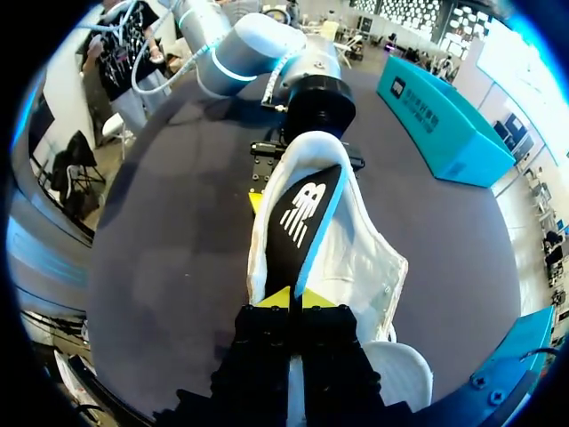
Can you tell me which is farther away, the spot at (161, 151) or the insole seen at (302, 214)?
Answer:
spot at (161, 151)
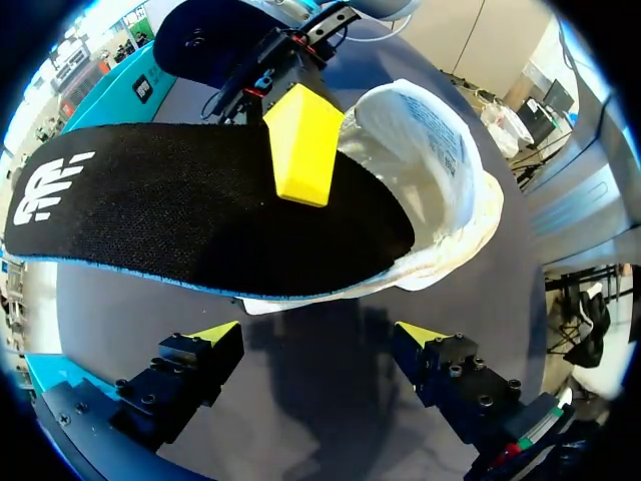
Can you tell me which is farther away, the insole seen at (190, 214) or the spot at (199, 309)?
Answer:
spot at (199, 309)
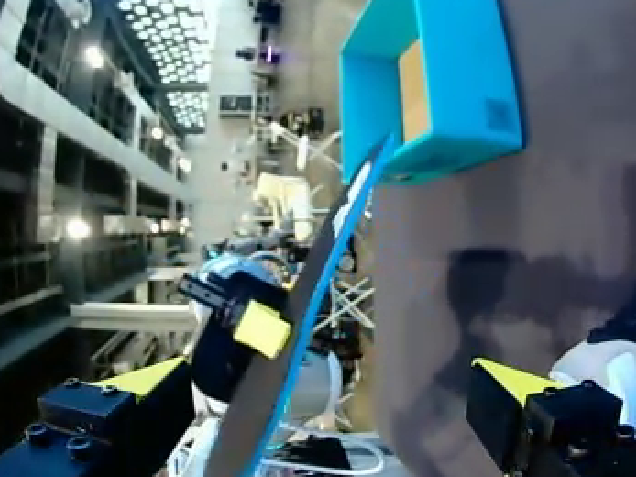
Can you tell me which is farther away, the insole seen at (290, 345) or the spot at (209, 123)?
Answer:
spot at (209, 123)
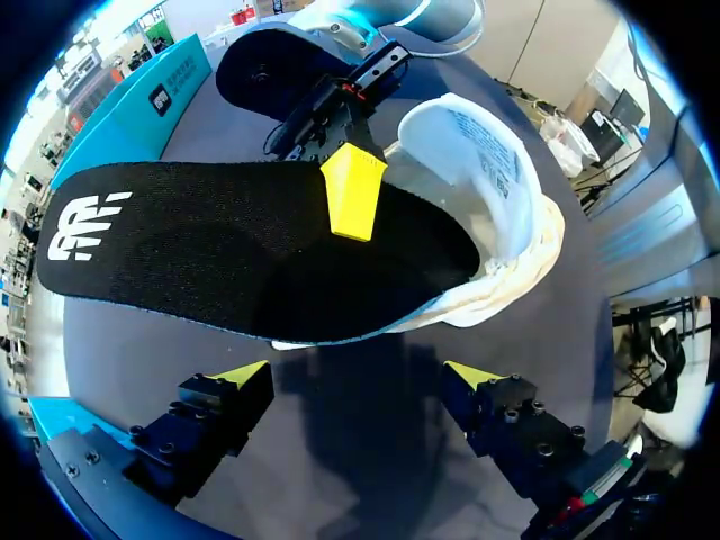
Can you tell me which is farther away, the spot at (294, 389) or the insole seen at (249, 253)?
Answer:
spot at (294, 389)
